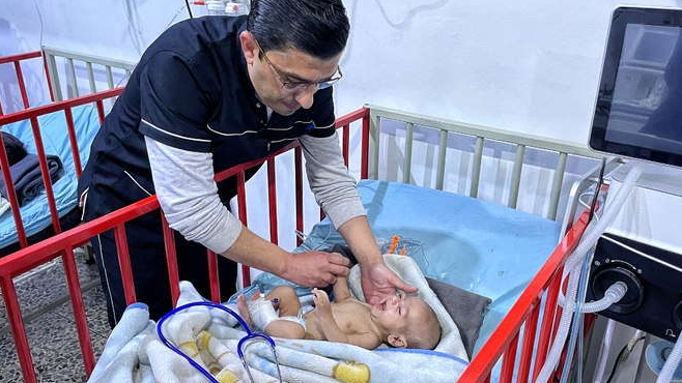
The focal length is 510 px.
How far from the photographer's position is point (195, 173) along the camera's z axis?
3.76 ft

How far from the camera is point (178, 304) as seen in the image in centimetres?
130

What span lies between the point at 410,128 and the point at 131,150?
3.33 ft

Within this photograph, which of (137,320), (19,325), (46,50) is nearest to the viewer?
(19,325)

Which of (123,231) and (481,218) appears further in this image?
(481,218)

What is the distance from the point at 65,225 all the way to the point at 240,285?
0.89m

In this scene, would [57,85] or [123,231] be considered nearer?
[123,231]

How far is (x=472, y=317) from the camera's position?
1399mm

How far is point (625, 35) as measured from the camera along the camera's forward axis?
86cm

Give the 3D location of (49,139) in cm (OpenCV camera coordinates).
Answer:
(-156, -28, 278)

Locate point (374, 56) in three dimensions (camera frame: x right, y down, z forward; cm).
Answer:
(13, -53, 200)

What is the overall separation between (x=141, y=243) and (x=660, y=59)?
1.32m

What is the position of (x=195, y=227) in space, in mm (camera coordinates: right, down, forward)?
(-330, 81, 1177)

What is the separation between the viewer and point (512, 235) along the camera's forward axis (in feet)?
5.42

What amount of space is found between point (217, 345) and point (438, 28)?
4.16 ft

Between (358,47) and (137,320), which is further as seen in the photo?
(358,47)

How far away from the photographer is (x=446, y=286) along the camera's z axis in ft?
4.87

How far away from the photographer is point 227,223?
1228mm

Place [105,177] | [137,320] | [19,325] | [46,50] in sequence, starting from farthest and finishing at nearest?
[46,50]
[105,177]
[137,320]
[19,325]

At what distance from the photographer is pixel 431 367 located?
119 cm

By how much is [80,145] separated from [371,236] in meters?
1.85

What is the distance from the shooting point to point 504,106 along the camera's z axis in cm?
175

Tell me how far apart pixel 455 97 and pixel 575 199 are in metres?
0.87
